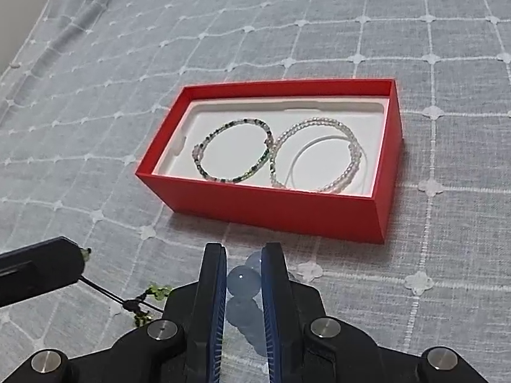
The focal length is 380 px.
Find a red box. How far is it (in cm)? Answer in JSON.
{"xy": [275, 204], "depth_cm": 24.2}
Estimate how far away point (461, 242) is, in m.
0.213
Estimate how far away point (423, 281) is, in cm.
20.8
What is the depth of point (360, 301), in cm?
21.8
